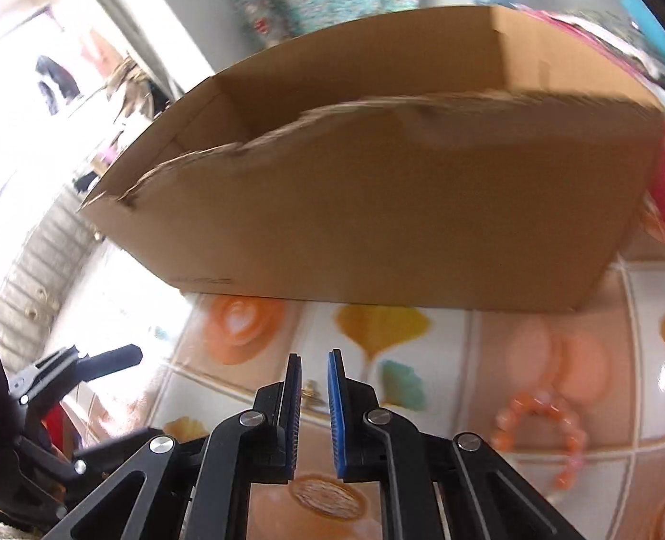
Is pixel (442, 136) set back farther from the camera than pixel (121, 330)? Return a boolean. Answer: false
How much distance separates the camera from pixel (303, 498)? Answer: 10.8 cm or so.
Estimate how far from the lens pixel (223, 355) is. Answer: Pixel (223, 355) sits about 17.3 cm away.
Which of pixel (332, 506) and pixel (341, 294) is at the front, depth-wise? Answer: That would be pixel (332, 506).
What's the z-distance of pixel (166, 88) from the camera? Answer: Looks like 134.4 cm.
